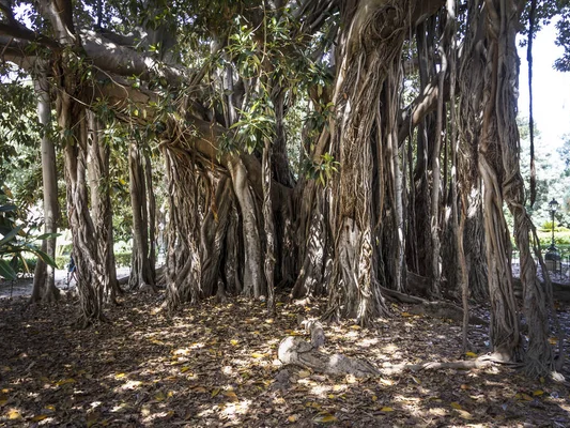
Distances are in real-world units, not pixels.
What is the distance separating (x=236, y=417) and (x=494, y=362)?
6.01 feet

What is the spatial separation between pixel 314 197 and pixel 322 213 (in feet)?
0.87

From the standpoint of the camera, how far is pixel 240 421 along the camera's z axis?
2837 millimetres

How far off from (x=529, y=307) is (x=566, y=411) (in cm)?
77

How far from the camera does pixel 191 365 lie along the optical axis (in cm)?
377

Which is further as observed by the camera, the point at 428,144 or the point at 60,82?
the point at 428,144

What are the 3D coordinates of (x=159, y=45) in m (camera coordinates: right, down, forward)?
(-1.37, -1.84, 5.31)

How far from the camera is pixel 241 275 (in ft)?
21.9

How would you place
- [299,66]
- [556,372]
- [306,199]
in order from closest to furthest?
1. [556,372]
2. [299,66]
3. [306,199]

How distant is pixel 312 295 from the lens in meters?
5.92

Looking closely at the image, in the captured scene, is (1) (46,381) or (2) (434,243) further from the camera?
(2) (434,243)

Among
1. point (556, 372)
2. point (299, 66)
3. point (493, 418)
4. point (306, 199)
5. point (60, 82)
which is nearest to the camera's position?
point (493, 418)

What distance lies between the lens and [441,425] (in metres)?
2.62

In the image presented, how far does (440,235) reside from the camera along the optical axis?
22.7 feet

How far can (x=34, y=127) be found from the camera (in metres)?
6.15

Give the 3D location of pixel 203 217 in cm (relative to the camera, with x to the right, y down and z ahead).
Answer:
(-109, 5, 650)

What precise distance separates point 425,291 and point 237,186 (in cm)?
276

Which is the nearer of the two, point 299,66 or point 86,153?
point 299,66

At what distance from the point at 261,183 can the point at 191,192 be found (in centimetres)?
92

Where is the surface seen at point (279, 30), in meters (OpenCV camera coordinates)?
(-0.04, -1.49, 3.92)

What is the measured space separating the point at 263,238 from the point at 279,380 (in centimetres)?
324

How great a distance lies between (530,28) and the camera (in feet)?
12.9

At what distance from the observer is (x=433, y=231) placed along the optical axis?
6.48 m
